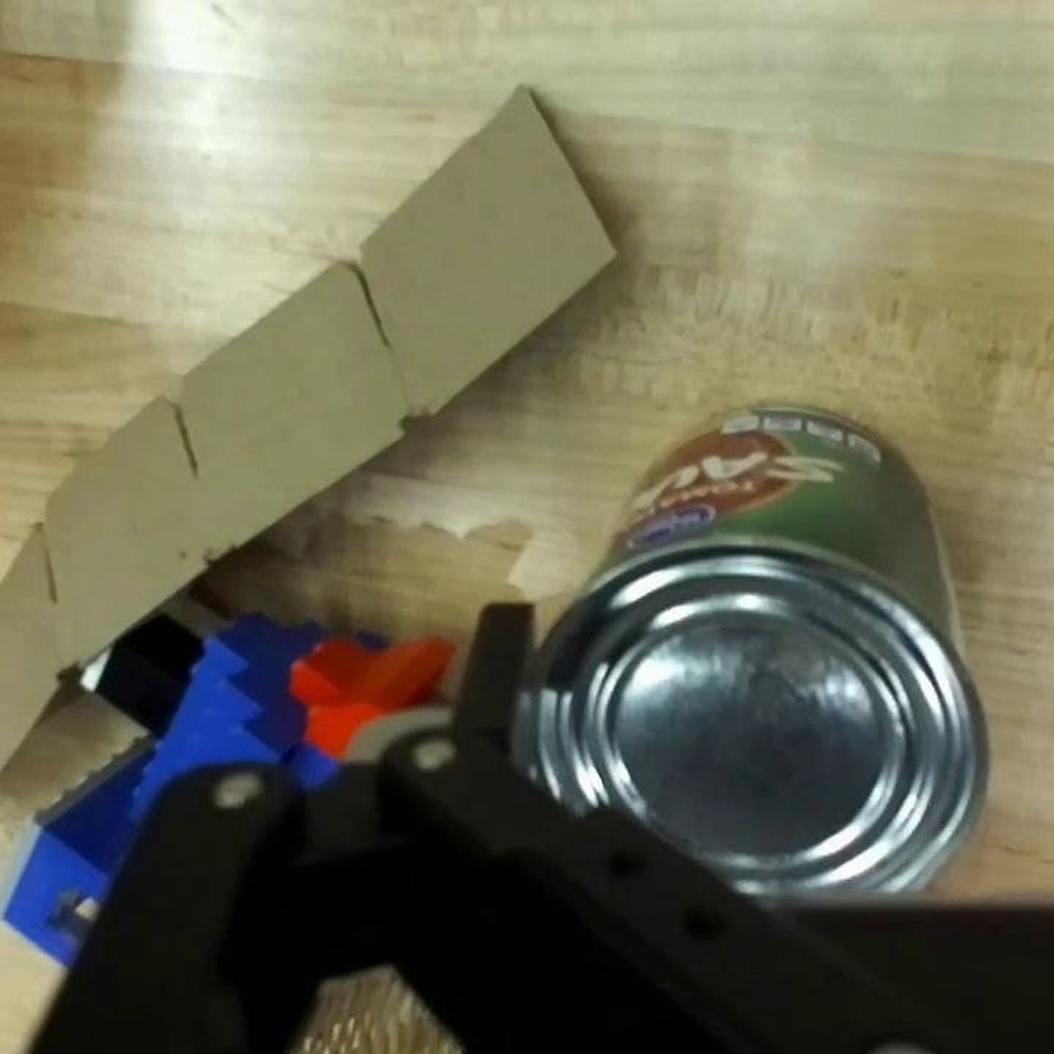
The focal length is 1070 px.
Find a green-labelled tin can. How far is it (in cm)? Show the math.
Position in the image: (753, 712)
Endpoints: (603, 561), (986, 747)
Size in the image = sqrt((986 - 603)^2 + (747 - 561)^2) = 426 px
Physical size: about 6.0 cm
Depth = focal length * physical size / size in the image = 1070 * 6.0 / 426 = 15.1 cm
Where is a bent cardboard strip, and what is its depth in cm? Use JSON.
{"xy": [492, 246], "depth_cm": 19.9}
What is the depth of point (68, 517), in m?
0.244
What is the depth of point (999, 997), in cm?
8.4
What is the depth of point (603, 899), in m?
0.085
